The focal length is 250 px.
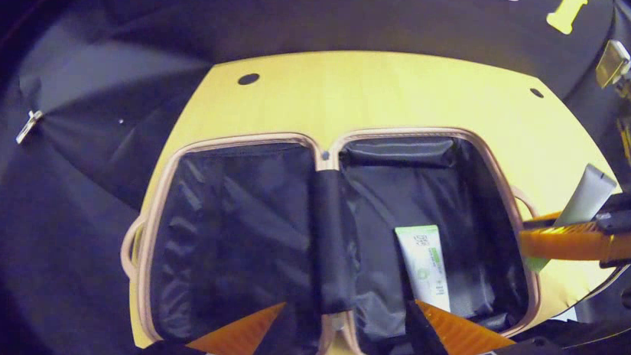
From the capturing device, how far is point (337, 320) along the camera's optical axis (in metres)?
0.169

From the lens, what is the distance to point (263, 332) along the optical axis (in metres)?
0.092

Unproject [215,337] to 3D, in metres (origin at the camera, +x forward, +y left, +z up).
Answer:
(0.082, 0.050, -0.080)

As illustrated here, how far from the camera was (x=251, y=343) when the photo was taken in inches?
3.16

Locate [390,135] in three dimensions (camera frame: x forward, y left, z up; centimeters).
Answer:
(27.2, -8.6, 5.6)

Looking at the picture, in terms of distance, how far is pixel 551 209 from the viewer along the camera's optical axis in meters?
0.237

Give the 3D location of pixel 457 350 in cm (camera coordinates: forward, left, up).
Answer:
(6.0, -5.3, -7.7)

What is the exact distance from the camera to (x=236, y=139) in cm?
29.6

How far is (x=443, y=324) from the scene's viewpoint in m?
0.087

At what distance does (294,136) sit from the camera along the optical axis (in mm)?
292

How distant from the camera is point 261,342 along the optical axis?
8.3 centimetres

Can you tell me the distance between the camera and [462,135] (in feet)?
0.851
